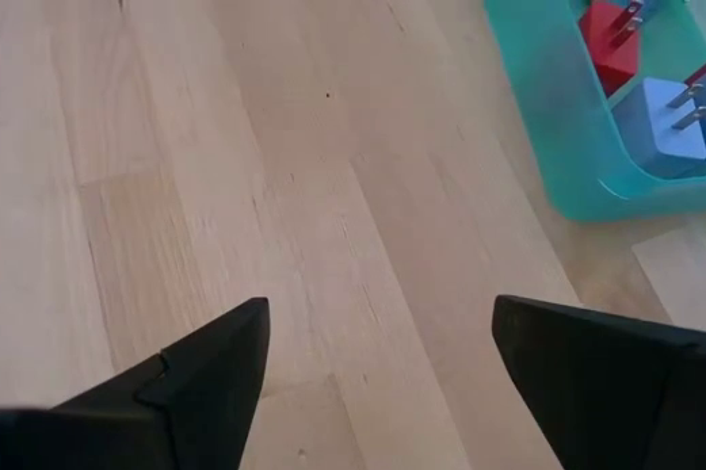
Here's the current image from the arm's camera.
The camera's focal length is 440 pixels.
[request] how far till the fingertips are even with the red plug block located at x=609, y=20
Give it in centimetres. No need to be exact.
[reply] 17 centimetres
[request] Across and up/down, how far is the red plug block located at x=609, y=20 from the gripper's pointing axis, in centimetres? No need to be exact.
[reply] 13 centimetres right, 8 centimetres up
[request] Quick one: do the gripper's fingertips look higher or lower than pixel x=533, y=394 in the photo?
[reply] higher
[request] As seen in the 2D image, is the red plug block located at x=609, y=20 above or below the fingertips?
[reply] above
